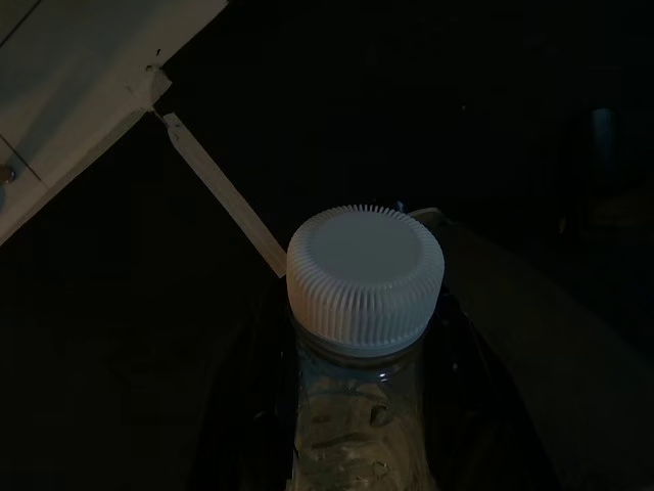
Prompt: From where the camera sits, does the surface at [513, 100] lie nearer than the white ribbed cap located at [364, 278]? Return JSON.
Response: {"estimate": false}

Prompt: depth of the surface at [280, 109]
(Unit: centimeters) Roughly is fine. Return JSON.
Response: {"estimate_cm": 57}

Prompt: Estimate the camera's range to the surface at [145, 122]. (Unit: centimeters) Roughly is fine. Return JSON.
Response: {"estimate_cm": 58}

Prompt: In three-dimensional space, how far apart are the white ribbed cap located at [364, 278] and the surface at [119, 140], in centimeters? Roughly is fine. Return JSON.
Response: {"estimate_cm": 62}

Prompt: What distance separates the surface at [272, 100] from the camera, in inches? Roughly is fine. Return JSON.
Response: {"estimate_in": 23}

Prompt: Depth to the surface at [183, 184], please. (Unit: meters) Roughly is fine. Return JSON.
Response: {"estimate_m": 0.60}

